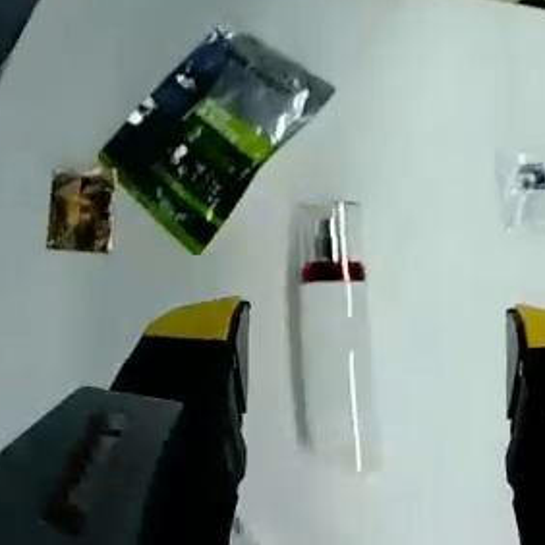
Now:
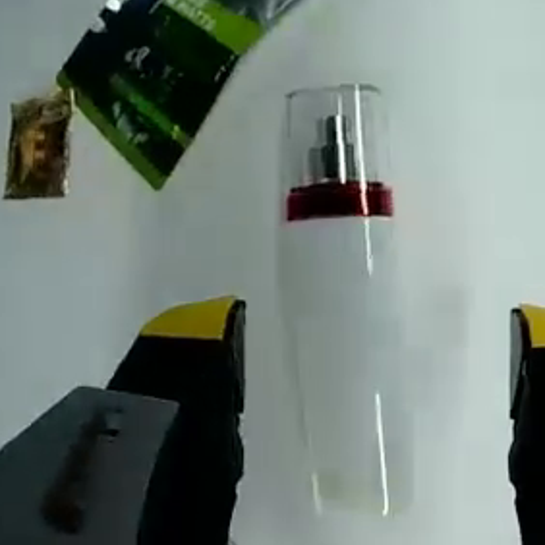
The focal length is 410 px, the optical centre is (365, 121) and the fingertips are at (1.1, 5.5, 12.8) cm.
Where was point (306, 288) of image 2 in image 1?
[306, 328]
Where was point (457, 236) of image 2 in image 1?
[409, 298]
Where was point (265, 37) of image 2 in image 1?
[277, 152]
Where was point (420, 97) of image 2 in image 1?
[384, 205]
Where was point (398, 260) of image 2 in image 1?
[369, 312]
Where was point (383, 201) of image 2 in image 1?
[361, 273]
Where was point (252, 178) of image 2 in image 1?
[267, 253]
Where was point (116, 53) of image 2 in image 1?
[157, 147]
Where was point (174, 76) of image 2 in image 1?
[207, 173]
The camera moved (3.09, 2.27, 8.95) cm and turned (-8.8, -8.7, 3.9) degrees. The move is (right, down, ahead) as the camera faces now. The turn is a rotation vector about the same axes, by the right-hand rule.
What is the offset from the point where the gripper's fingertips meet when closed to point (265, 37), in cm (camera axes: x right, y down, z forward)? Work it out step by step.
In image 1: (277, 152)
Lens distortion: small
With the camera's turn undone = (277, 152) rotated by (8.8, 8.7, -3.9) degrees = (341, 93)
Parallax in x = 341 - 265 = 76 px
Pixels from centre = 341 - 365 = -24 px
Depth = (focal length * move right - pixels from centre * move ahead) / parallax = (410 * 3.09 - (-24) * 8.95) / 76 = (1266.9 - (-214.8)) / 76 = 1481.7 / 76 = 19.5 cm
Right of the camera ~ -4.9 cm
Down from the camera ~ -4.1 cm
Offset = (right, down, depth) - fingertips = (-4.9, -4.1, 19.5) - (1.1, 5.5, 12.8) = (-6.0, -9.6, 6.7) cm
Is that point where the fingertips would close? no
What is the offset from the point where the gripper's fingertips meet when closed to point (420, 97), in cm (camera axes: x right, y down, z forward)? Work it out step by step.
In image 1: (384, 205)
Lens distortion: too large to triangulate
Estimated depth ~ 18.2 cm
Right of the camera = (x - centre x) * depth / focal length = (420 - 365) * 18.2 / 410 = 2.4 cm
Down from the camera = (y - centre y) * depth / focal length = (97 - 121) * 18.2 / 410 = -1.1 cm
Offset = (right, down, depth) - fingertips = (2.4, -1.1, 18.2) - (1.1, 5.5, 12.8) = (1.3, -6.6, 5.4) cm
Is that point where the fingertips would close? no
